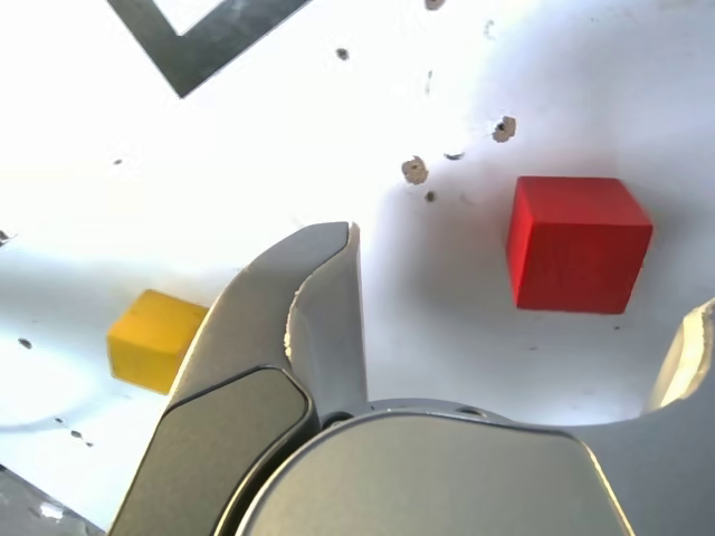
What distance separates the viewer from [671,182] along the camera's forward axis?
17.1cm

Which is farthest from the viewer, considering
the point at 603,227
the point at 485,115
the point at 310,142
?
the point at 310,142

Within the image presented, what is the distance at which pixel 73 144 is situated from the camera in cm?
21.4

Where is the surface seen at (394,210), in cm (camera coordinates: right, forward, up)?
(1.9, 20.2, 2.7)

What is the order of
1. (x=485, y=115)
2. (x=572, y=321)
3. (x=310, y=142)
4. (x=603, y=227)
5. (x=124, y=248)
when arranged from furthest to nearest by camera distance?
(x=124, y=248) → (x=572, y=321) → (x=310, y=142) → (x=485, y=115) → (x=603, y=227)

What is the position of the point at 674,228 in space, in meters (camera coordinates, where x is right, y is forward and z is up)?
(0.134, 0.181, 0.017)

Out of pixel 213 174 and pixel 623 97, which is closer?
pixel 623 97

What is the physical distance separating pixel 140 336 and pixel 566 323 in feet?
0.742

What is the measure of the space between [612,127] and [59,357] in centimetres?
37.9

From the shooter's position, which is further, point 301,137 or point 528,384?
point 528,384

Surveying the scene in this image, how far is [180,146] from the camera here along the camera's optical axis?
0.669 feet

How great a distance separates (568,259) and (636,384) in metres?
0.130

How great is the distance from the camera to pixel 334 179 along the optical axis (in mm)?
199

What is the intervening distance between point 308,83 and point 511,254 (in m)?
0.110

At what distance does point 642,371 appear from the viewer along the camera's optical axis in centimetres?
22.8

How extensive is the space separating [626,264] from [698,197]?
56 mm

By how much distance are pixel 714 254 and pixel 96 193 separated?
0.296 metres

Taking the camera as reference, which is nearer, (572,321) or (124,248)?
(572,321)

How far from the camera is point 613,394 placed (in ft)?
0.790

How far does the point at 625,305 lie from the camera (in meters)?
0.158

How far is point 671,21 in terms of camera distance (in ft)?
0.470

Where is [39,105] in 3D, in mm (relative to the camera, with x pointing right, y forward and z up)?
(-150, 205, 78)

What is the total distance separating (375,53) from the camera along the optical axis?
165 mm
